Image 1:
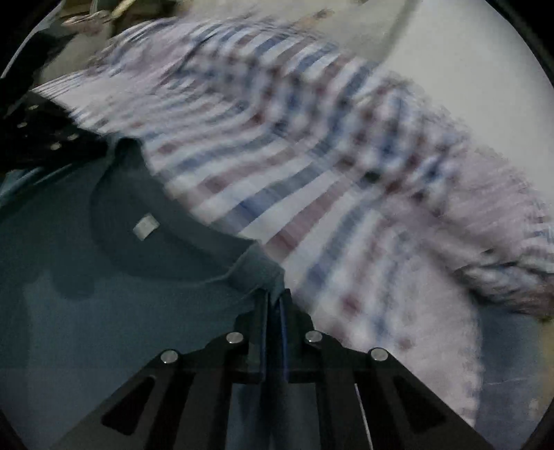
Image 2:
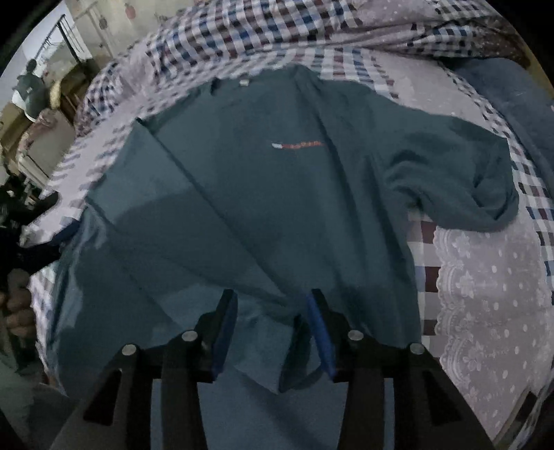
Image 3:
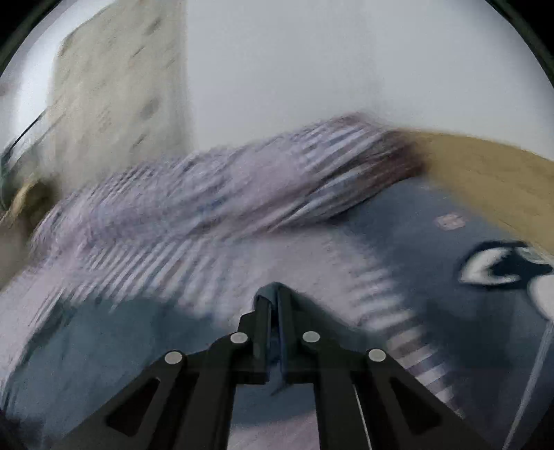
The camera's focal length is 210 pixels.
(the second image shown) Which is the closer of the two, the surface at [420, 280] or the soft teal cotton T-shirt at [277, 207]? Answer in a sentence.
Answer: The surface at [420, 280] and the soft teal cotton T-shirt at [277, 207] differ in depth, and the closer of them is the surface at [420, 280].
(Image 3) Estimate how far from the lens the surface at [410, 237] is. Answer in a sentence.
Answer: The depth of the surface at [410, 237] is 424mm.
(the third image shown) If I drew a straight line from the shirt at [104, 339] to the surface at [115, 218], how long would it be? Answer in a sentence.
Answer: As the crow flies, the shirt at [104, 339] to the surface at [115, 218] is 499mm.
